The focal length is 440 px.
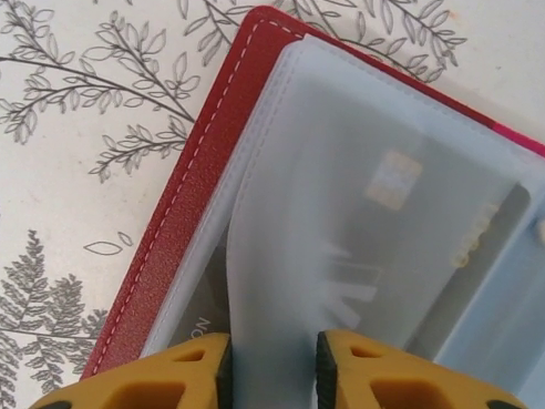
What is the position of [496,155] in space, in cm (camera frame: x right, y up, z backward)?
(4.8, 1.1, -9.3)

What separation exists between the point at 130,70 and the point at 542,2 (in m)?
0.09

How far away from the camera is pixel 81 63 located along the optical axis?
103mm

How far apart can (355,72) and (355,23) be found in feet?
0.04

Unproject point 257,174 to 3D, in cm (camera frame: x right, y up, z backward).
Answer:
(-0.3, 0.6, -9.4)

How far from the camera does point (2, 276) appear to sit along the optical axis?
112 millimetres

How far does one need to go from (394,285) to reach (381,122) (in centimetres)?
3.7

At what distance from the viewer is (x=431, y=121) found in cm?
9.2

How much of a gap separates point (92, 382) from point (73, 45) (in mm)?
76

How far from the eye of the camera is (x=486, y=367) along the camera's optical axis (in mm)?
102

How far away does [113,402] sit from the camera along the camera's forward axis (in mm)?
67

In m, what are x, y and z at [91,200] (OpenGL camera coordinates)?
(-0.044, 0.001, -0.107)

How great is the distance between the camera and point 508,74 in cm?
9.4

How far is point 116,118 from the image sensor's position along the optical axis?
10.4 centimetres

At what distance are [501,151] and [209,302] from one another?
0.07 metres

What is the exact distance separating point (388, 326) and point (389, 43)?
64 millimetres

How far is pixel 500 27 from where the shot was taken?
0.306 feet

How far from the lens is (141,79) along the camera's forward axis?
10.2cm
